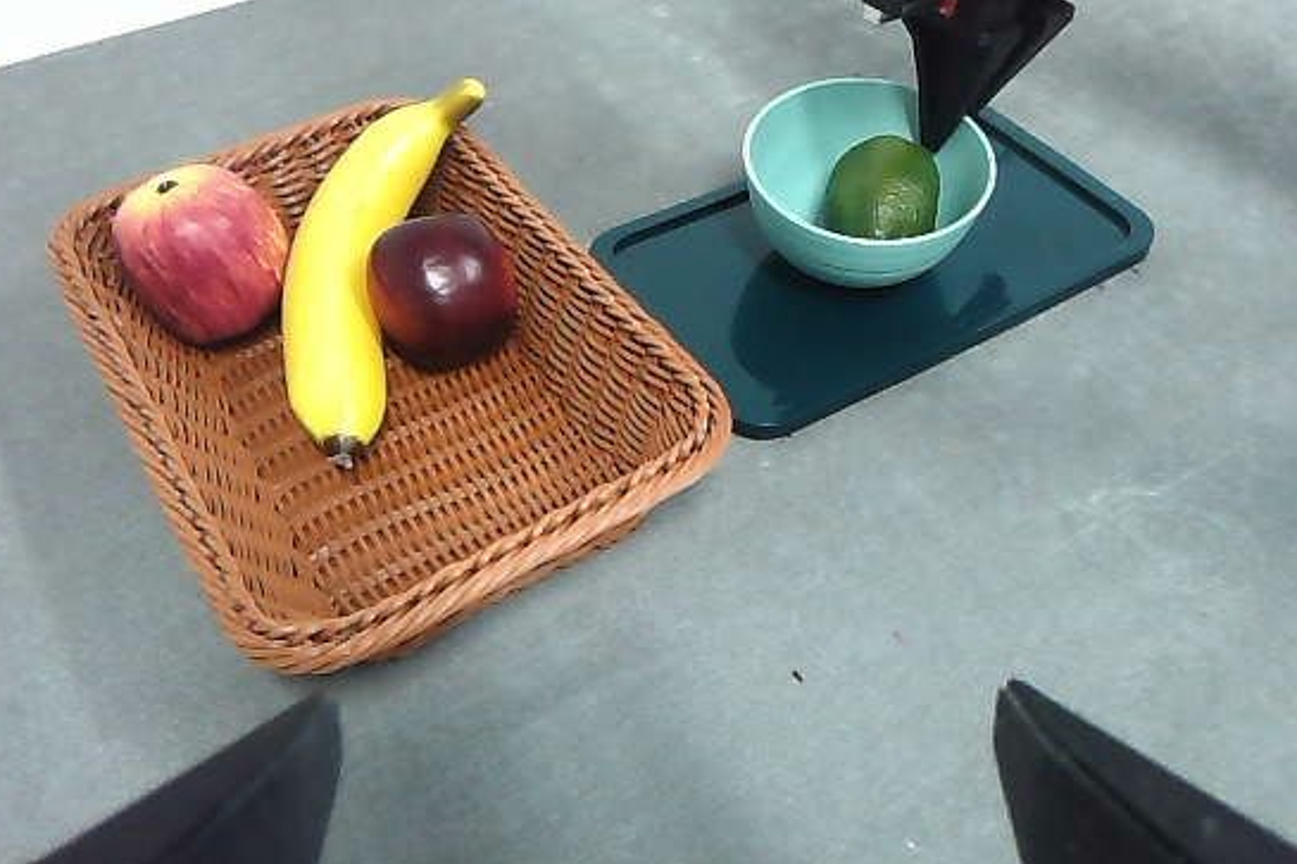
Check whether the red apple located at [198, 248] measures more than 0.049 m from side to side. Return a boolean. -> true
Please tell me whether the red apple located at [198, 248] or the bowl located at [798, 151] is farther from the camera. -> the bowl
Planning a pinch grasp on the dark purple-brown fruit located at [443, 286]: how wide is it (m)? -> about 0.059 m
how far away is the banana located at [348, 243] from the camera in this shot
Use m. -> about 0.489 m
